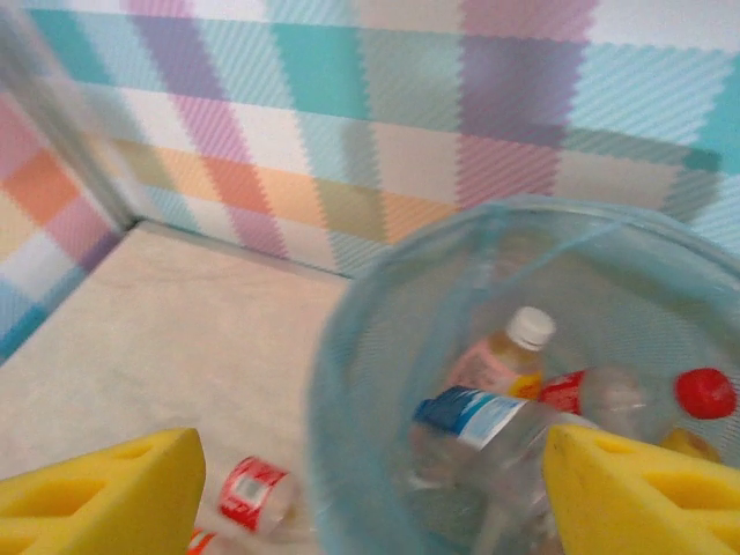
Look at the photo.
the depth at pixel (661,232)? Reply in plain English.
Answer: Somewhere near 278 mm.
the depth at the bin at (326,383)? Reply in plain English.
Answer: Somewhere near 244 mm.
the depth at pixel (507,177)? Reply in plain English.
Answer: Somewhere near 422 mm.
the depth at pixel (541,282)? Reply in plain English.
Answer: Somewhere near 335 mm.
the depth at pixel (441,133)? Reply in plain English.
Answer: Somewhere near 416 mm.
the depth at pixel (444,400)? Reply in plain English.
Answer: Somewhere near 339 mm.
